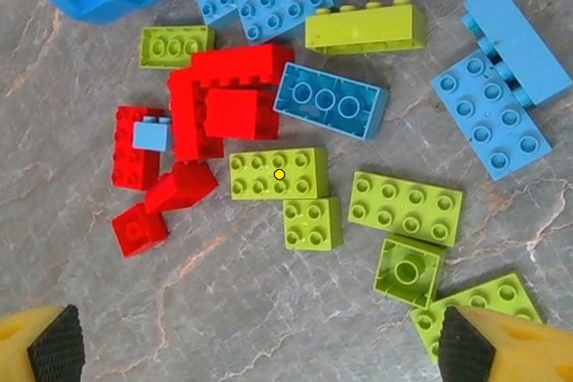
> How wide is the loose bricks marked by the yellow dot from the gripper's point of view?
3.2 centimeters or so.
